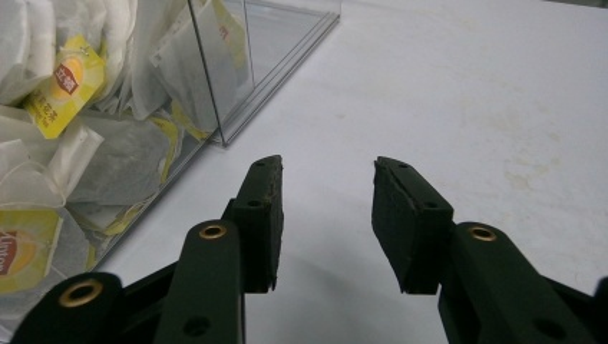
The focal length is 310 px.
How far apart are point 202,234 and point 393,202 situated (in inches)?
1.97

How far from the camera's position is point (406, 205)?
77 mm

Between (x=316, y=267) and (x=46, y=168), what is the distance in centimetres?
10.4

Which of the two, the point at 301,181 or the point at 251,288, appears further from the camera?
the point at 301,181

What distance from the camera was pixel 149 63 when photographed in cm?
12.0

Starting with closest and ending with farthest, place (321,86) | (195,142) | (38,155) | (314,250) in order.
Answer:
(38,155)
(314,250)
(195,142)
(321,86)

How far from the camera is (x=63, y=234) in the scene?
0.10m

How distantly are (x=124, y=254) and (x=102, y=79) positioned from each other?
0.07m

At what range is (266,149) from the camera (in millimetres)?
175

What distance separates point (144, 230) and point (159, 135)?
0.145 ft

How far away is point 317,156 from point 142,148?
3.38 inches

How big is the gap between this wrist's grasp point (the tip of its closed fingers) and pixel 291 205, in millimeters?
42

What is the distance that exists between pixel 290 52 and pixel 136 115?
15.0cm

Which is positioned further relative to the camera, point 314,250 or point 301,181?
point 301,181

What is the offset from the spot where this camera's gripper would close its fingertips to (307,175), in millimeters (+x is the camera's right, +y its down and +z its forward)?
(-7, -5, 51)

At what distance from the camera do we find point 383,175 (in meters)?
0.09

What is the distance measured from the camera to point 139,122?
0.411 feet

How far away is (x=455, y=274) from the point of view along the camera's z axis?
0.07m

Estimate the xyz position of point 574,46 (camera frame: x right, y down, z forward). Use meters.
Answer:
(0.221, -0.102, 0.253)

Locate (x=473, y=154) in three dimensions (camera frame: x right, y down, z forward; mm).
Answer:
(95, -10, 173)

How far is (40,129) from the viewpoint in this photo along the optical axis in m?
0.10

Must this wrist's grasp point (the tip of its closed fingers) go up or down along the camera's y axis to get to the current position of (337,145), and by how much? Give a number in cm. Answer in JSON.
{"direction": "up", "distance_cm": 2.1}

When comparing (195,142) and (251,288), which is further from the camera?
(195,142)

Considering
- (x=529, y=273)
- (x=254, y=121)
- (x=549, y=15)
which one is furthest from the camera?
(x=549, y=15)

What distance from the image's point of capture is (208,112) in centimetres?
15.8

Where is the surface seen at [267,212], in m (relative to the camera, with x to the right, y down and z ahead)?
(-0.009, 0.010, 0.075)

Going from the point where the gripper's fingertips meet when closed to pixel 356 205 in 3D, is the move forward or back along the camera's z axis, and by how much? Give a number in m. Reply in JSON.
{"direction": "forward", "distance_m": 0.038}
